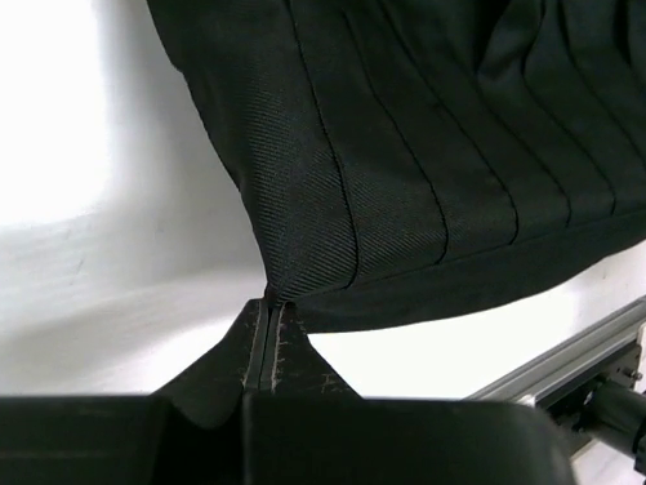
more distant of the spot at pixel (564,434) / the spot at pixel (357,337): The spot at pixel (564,434)
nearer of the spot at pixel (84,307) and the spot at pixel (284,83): The spot at pixel (284,83)
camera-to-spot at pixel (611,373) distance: 56.4cm
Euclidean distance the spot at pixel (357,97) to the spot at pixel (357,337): 17.6cm
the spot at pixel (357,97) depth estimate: 19.7cm
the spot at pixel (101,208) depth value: 21.6cm
